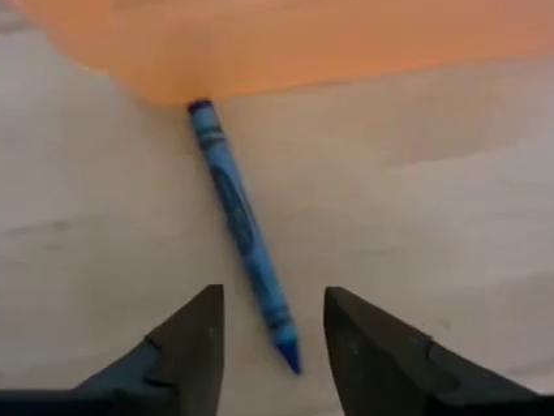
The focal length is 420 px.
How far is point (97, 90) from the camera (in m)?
0.137
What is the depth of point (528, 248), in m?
0.144
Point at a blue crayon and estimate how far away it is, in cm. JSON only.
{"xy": [206, 127], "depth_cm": 13.6}
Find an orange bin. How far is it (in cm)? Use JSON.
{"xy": [189, 44], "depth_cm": 13.8}
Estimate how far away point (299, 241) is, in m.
0.140
